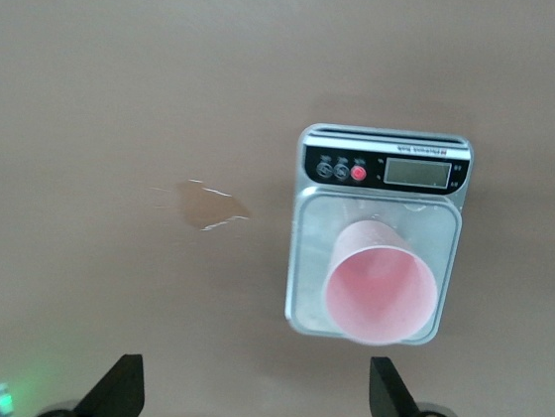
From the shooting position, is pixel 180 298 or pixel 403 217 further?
pixel 180 298

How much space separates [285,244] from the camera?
383 mm

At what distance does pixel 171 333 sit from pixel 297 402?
0.170 metres

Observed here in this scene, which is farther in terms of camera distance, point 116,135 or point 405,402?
point 116,135

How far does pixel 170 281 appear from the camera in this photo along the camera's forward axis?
41.0 cm

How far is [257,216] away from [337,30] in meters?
0.179

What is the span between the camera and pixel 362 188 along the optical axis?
13.20 inches

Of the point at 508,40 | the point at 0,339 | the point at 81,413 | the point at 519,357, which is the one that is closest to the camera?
the point at 81,413

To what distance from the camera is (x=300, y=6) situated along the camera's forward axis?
31.4 centimetres

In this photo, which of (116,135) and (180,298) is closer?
(116,135)

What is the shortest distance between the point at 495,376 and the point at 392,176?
0.863ft

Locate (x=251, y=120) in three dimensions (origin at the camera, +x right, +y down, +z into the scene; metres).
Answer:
(-0.023, -0.078, 0.348)

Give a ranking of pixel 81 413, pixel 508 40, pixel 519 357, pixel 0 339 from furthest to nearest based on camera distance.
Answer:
pixel 0 339
pixel 519 357
pixel 508 40
pixel 81 413

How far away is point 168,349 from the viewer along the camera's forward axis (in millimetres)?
441

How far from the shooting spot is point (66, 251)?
1.350ft

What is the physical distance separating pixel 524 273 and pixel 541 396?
0.517 ft

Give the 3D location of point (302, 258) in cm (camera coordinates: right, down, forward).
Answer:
(2.3, 4.6, 34.9)

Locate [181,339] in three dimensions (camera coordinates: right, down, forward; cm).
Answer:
(-10.9, 14.9, 43.4)

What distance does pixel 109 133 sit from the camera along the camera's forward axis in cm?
36.5

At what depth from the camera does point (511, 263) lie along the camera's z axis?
1.192 ft

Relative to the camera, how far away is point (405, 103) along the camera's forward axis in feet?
1.078

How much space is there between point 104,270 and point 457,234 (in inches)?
14.01

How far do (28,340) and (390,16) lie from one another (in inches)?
20.55
